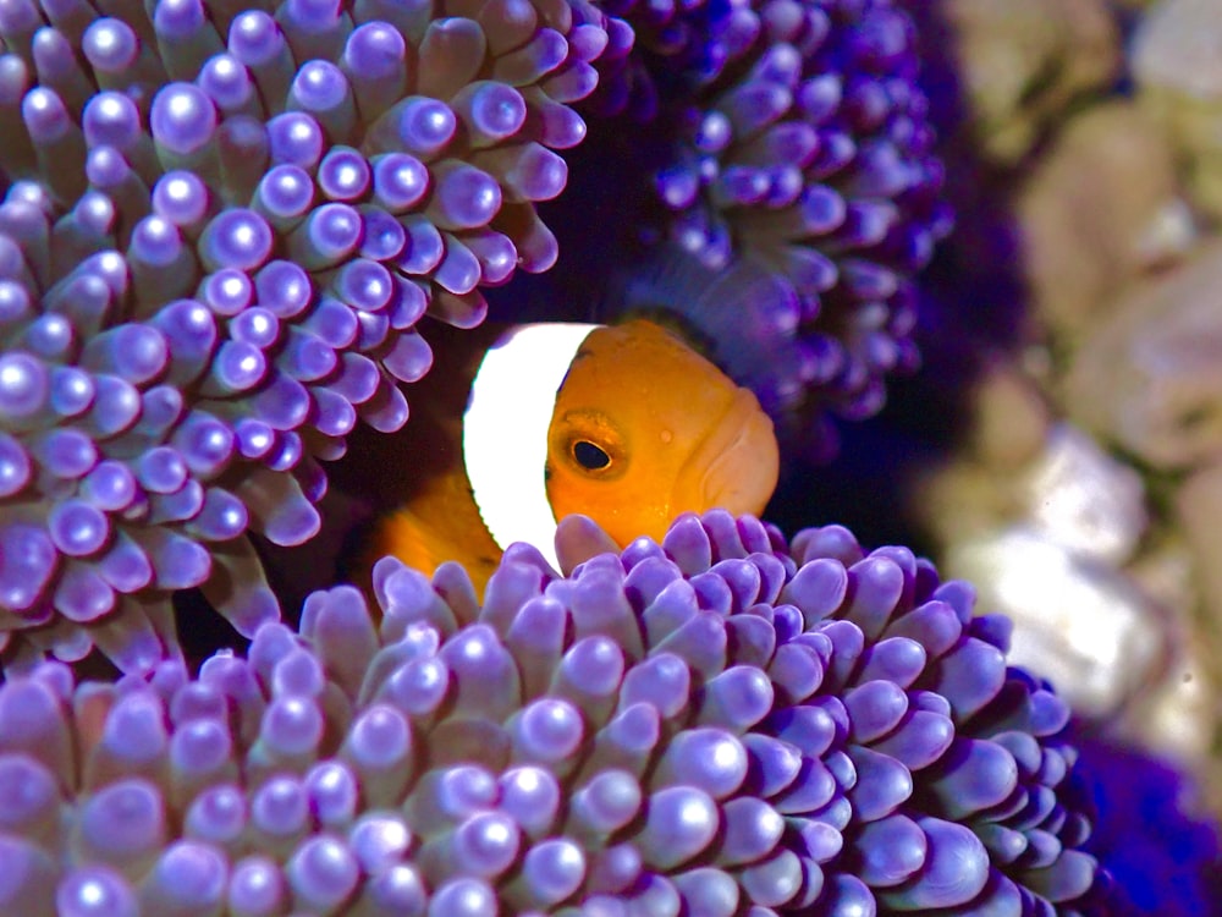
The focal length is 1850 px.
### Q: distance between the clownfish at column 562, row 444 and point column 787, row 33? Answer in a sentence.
The segment joining the clownfish at column 562, row 444 and point column 787, row 33 has a length of 5.7 centimeters.

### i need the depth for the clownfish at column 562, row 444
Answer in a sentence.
From the lens, the clownfish at column 562, row 444 is about 18.9 centimeters away.

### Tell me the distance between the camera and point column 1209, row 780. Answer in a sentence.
From the look of it, point column 1209, row 780 is 27.6 centimeters from the camera.

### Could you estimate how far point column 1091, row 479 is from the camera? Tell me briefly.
Point column 1091, row 479 is at a depth of 27.9 centimeters.

